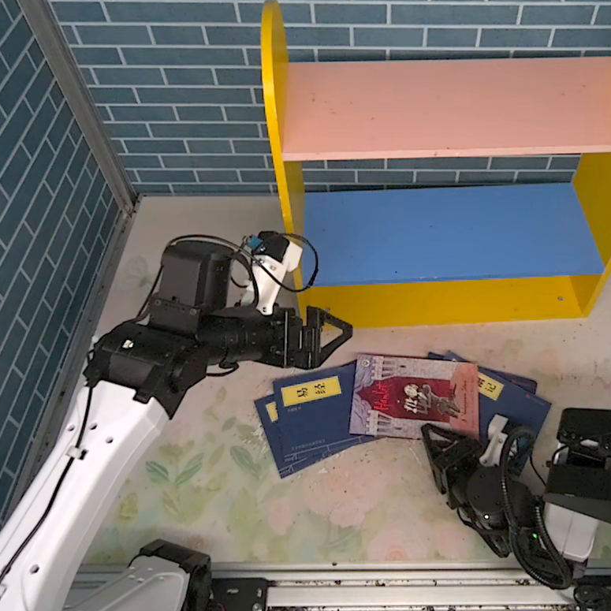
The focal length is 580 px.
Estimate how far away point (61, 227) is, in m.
1.036
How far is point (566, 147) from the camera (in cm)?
73.6
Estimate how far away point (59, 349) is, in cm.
104.2
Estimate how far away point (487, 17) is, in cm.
97.7
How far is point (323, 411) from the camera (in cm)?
91.4
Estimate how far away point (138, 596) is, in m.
0.567
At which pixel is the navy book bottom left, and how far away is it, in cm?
(266, 407), 92.7 cm
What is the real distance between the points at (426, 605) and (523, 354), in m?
0.418
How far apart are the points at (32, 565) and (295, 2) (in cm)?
84.0
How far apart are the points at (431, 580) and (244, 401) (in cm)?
39.1
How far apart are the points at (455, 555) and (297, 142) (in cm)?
59.8
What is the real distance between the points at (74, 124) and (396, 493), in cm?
88.3
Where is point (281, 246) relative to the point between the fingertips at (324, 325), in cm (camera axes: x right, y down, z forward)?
-4.4, -10.0, -6.0
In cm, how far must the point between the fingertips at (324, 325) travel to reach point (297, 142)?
23.4
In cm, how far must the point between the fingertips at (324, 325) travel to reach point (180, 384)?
24.1
